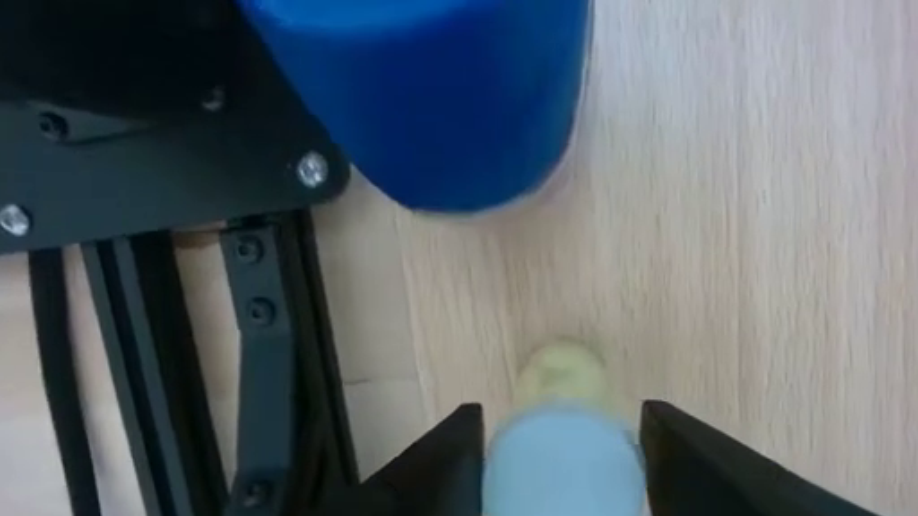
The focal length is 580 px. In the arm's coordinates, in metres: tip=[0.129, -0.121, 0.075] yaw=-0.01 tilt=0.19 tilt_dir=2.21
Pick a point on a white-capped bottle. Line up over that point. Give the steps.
White-capped bottle: pixel (560, 482)
Where the gripper would land: (561, 429)
Offset right in the picture ≈ 0.000 m
Offset up in the picture ≈ -0.003 m
Picture right, in the arm's axes = (cos(yaw), sin(yaw)) = (cos(-0.01), sin(-0.01)) = (1.000, -0.010)
Picture up, in the arm's axes = (-sin(yaw), cos(yaw)) = (0.010, 1.000)
Move = offset right × picture right + offset up × picture up = 0.000 × (1.000, -0.010) + (-0.003) × (0.010, 1.000) = (0.000, -0.003) m
Target = tip + move = (0.129, -0.121) + (0.000, -0.003) = (0.129, -0.124) m
Distance to move = √(0.000² + (-0.003)²) = 0.003 m
Already lined up (within 0.02 m)? 0.003 < 0.02, so yes
